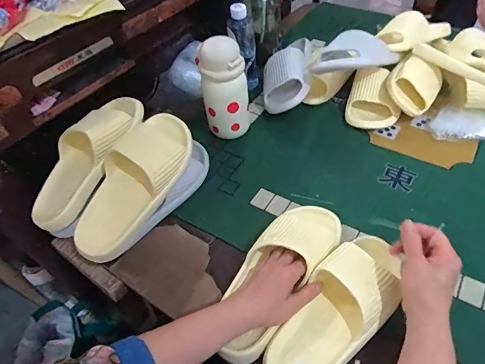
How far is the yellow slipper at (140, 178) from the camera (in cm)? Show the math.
Edges: (175, 116), (83, 257)
True span across the line of sight ≈ 25.3 cm
Apparent span = √((175 − 83)² + (257 − 116)²) = 168 px
Focal length ≈ 360 px
Distance = focal length × true span / apparent span = 360 × 25.3 / 168 = 54.2 cm
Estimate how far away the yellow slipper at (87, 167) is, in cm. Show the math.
Edges: (121, 97), (41, 229)
True span across the line of sight ≈ 24.3 cm
Apparent span = √((121 − 41)² + (229 − 97)²) = 154 px
Distance = focal length × true span / apparent span = 360 × 24.3 / 154 = 56.8 cm
